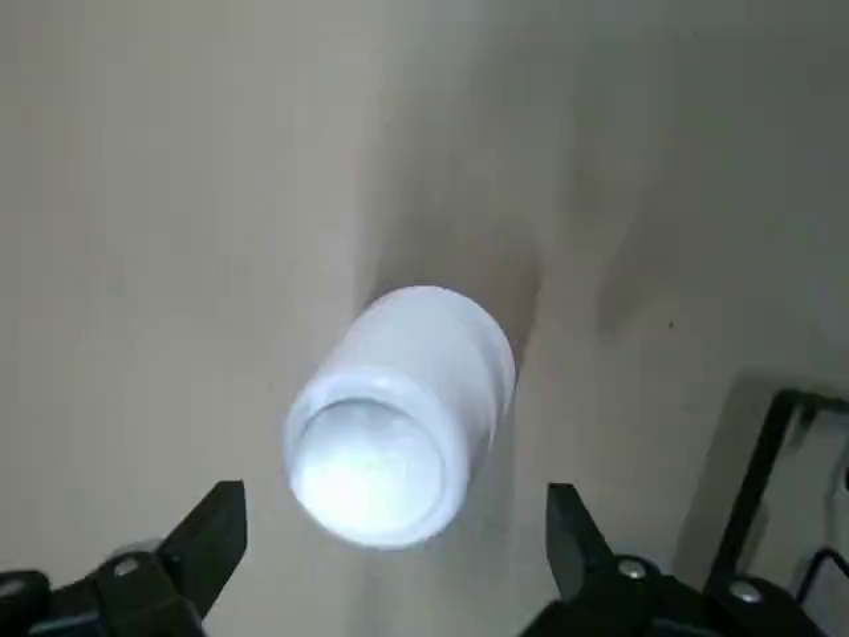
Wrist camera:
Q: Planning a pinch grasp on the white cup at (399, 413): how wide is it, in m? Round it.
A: Close to 0.05 m.
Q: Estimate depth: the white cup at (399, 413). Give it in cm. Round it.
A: Depth: 14 cm.
